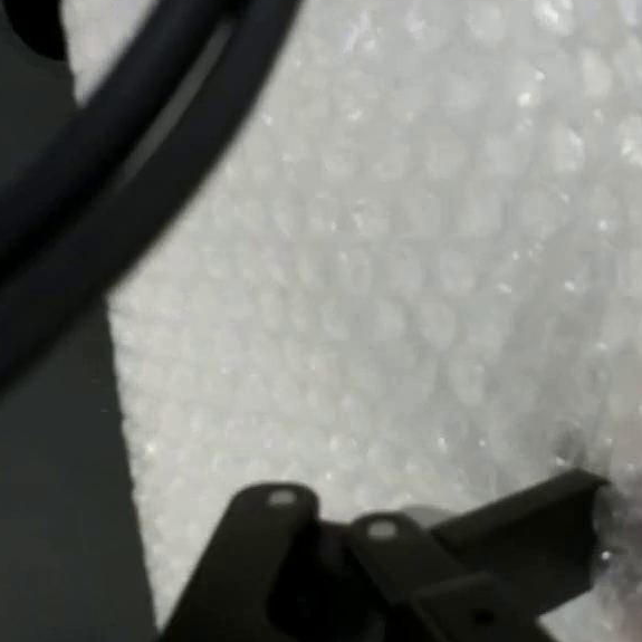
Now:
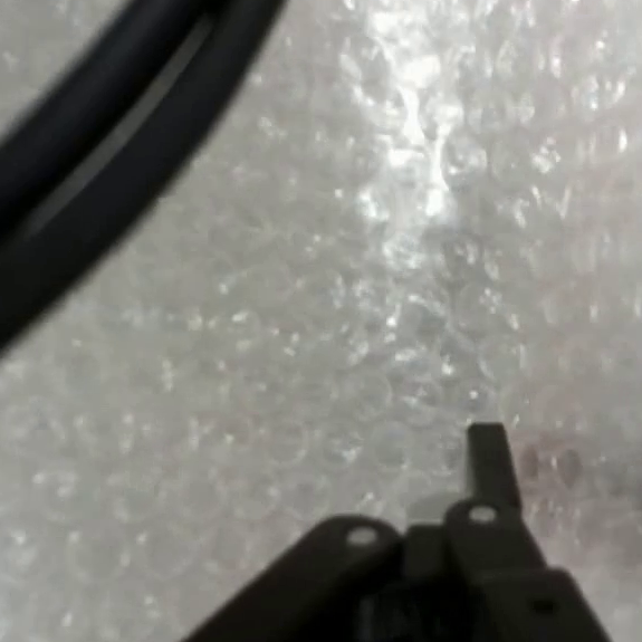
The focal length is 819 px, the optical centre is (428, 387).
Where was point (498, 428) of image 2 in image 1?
moved
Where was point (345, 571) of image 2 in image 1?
on the gripper
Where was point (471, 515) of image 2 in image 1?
on the gripper
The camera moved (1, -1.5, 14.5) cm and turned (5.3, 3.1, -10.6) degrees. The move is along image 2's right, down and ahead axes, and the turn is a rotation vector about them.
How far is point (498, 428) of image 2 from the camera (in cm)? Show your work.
Same point in image 1: it moved, so can't triangulate
Depth by eye ≈ 16.2 cm
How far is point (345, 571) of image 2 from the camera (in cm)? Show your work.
Same point in image 1: it moves with the camera, so can't triangulate
Depth by eye ≈ 11.1 cm
